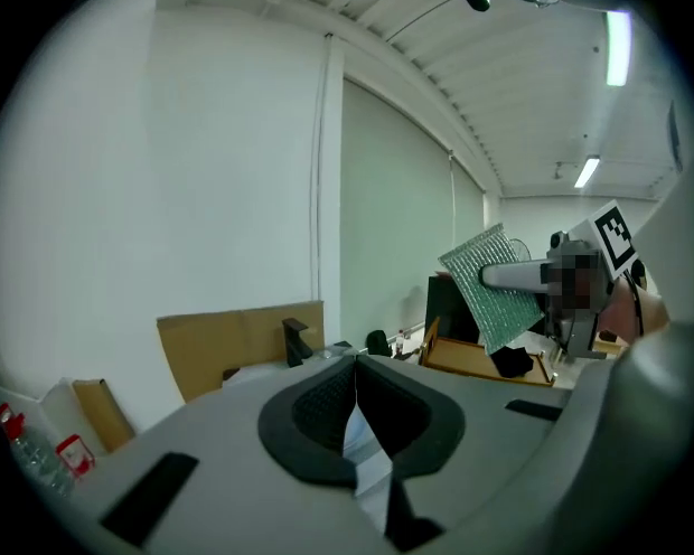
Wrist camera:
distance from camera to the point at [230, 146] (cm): 45.5
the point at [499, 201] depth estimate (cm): 330.1
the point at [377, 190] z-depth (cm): 114.0
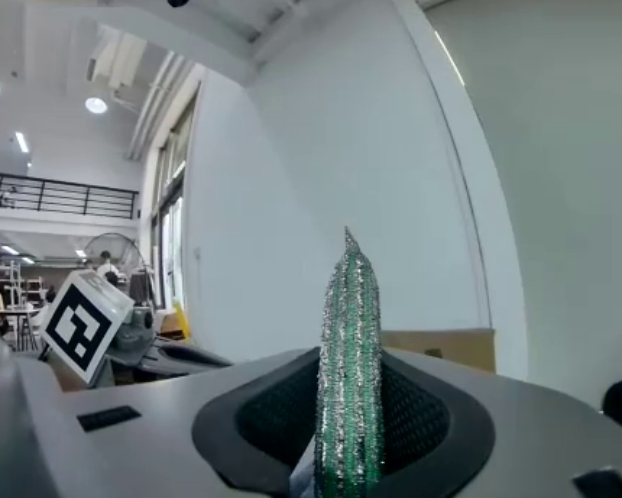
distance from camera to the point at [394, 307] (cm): 68.6
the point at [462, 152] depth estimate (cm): 52.4
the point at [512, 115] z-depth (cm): 53.7
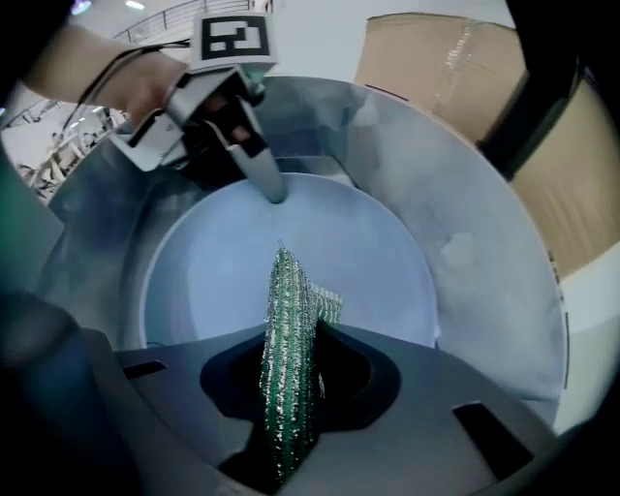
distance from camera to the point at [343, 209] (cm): 16.7
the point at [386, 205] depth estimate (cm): 16.8
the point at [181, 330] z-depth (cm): 10.2
